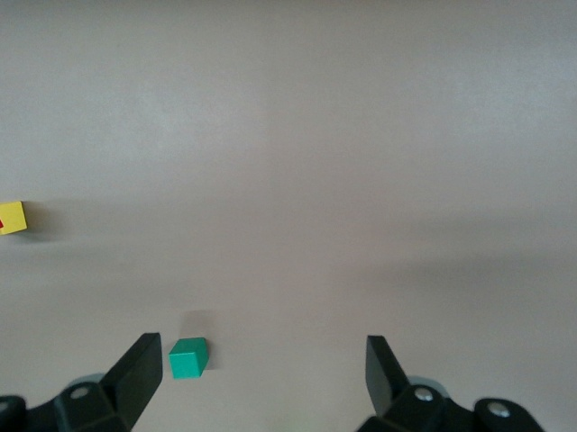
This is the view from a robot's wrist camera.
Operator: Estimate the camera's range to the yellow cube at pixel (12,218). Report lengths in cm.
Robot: 57.8 centimetres.
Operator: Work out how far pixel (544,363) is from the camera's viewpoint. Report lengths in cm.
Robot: 60.4 centimetres.
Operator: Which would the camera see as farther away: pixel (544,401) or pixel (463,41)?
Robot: Pixel (544,401).
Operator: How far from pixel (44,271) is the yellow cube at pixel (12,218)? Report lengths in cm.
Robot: 10.7 centimetres.
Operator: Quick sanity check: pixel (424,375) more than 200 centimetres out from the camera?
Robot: No.
